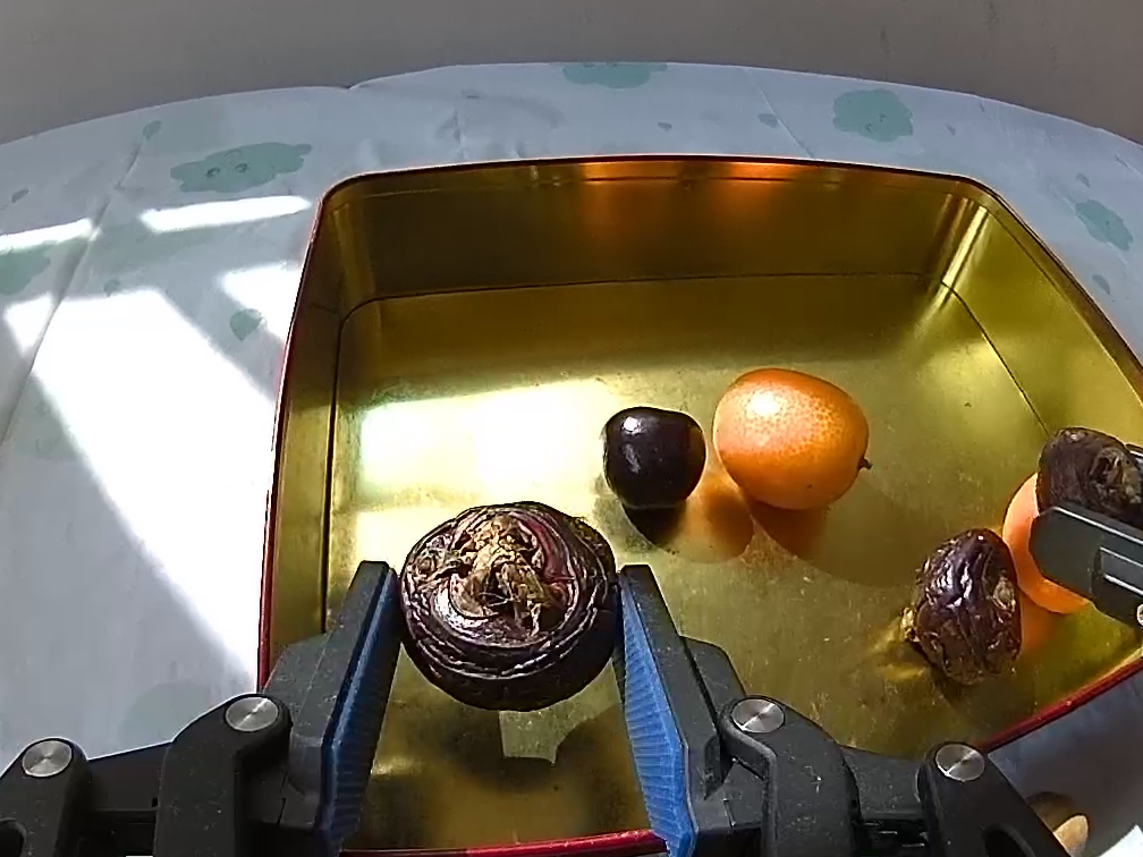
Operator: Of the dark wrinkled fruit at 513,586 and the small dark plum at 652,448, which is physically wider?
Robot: the dark wrinkled fruit
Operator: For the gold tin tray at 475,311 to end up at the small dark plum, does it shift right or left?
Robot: right
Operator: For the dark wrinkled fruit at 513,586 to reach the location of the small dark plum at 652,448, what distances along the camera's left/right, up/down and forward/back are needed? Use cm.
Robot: right by 3 centimeters, up by 2 centimeters, forward by 6 centimeters
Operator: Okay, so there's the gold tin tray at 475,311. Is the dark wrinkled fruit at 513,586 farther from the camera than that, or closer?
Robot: closer
